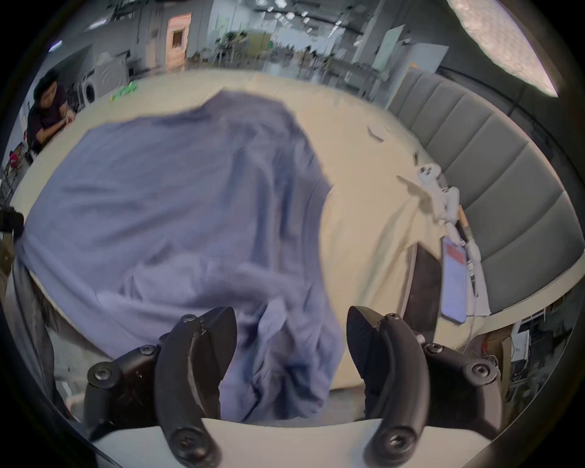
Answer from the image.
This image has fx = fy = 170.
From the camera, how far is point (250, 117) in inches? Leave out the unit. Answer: 11.8
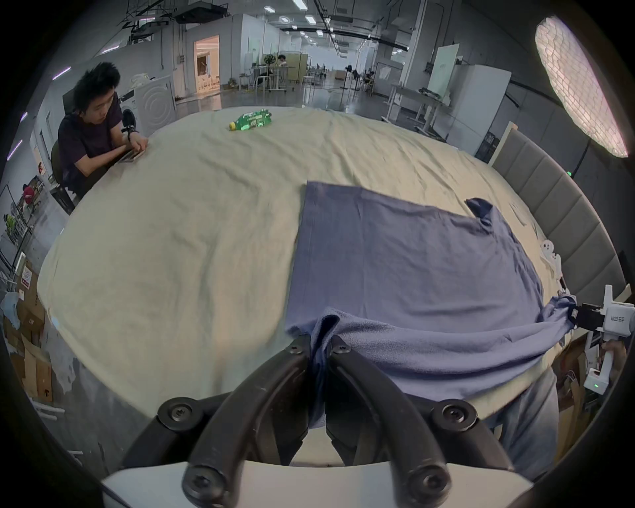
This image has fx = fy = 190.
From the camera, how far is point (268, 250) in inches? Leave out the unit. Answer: 9.9
